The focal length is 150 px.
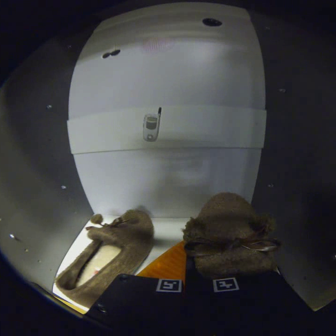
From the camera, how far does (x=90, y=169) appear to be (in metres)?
0.264

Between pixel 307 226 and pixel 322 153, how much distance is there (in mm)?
94

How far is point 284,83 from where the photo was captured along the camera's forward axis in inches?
4.95

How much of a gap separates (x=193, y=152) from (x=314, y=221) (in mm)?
197

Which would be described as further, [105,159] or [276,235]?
[105,159]

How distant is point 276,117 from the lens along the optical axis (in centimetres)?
16.2

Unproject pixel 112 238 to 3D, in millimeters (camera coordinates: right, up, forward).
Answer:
(-78, -103, 174)

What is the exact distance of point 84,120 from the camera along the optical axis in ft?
0.745

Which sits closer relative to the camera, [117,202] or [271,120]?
[271,120]

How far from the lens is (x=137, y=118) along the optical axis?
0.717ft

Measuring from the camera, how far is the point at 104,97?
209mm

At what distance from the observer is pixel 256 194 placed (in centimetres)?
23.2

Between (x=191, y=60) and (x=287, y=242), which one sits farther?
(x=191, y=60)

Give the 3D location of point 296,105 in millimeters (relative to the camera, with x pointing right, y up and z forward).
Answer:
(143, 88, 117)

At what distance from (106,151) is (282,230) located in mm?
302

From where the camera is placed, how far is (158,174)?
25.2 centimetres

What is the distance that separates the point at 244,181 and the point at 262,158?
0.057 m
